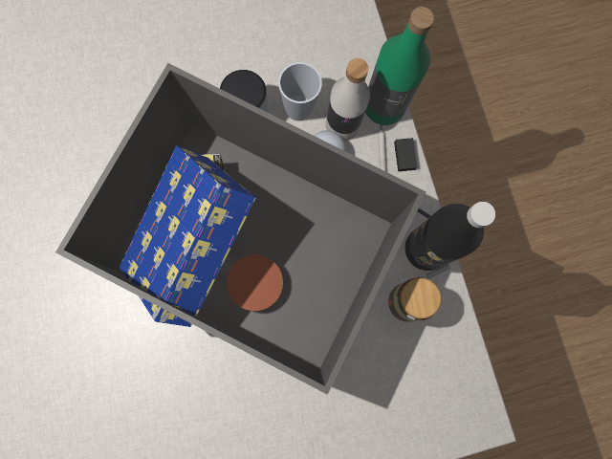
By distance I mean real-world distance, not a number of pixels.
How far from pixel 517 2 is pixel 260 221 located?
63.60 inches

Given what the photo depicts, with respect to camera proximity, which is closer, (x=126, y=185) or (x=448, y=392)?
(x=126, y=185)

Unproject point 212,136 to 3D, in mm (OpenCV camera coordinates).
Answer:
(-162, -162, 1059)

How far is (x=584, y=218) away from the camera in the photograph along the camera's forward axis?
80.36 inches

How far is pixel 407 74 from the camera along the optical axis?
88.0 centimetres

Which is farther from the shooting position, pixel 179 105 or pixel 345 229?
pixel 345 229

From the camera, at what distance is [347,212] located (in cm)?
104.3

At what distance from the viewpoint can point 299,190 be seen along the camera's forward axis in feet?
3.435

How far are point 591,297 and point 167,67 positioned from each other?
1.669 metres

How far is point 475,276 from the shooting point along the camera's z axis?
1.995 metres

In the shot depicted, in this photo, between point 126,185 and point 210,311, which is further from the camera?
point 210,311

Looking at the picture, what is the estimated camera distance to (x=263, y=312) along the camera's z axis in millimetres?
1009

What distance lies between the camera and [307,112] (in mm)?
1029

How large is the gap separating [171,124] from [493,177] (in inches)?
54.46

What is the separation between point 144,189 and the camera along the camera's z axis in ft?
3.242

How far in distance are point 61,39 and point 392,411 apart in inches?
33.87

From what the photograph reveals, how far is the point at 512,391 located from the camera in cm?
193.5

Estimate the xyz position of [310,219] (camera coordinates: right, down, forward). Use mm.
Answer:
(7, -17, 1039)

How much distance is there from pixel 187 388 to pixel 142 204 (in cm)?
31.1

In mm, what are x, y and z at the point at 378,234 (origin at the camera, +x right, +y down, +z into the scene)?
(123, 9, 1038)

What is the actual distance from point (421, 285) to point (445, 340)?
0.153 metres
